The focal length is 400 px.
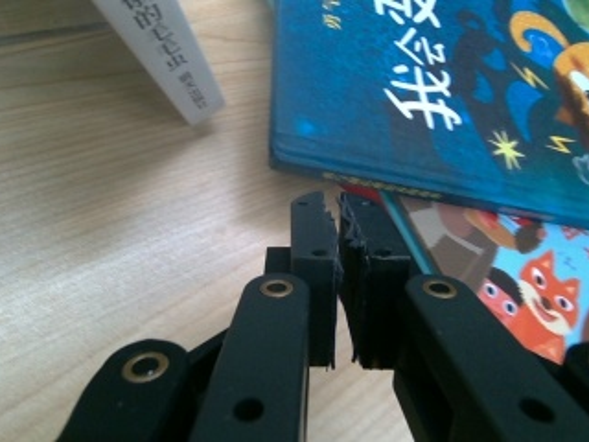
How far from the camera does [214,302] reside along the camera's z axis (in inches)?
5.22

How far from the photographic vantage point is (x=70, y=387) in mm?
111

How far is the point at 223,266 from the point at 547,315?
12.4cm

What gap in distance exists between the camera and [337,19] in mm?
166

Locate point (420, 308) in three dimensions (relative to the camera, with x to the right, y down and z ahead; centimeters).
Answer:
(2.1, 1.5, 6.7)

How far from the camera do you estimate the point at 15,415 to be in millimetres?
105

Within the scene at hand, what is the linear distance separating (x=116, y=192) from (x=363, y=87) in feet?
0.322

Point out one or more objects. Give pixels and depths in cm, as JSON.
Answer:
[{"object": "blue picture book", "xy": [473, 91], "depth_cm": 17.7}]

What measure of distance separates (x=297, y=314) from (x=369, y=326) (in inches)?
0.85

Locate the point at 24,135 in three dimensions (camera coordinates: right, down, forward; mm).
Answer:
(-89, -28, 131)

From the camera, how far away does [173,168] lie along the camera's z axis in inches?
5.70

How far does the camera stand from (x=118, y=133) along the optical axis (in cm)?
14.2

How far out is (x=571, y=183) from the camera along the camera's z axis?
0.176 m

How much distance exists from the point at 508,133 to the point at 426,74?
45mm

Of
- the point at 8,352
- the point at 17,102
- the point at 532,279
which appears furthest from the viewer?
the point at 532,279

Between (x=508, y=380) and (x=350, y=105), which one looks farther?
(x=350, y=105)

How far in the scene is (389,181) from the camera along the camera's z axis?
0.456 feet

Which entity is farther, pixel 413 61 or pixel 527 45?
pixel 527 45
